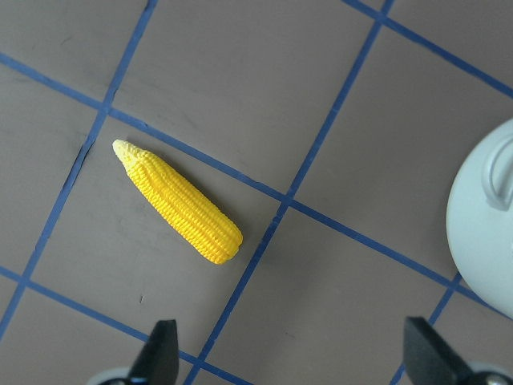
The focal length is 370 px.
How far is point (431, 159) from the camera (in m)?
0.449
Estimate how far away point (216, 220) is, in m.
0.411
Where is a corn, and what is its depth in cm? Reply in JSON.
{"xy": [195, 216], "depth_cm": 40.4}
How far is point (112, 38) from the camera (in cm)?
42.2
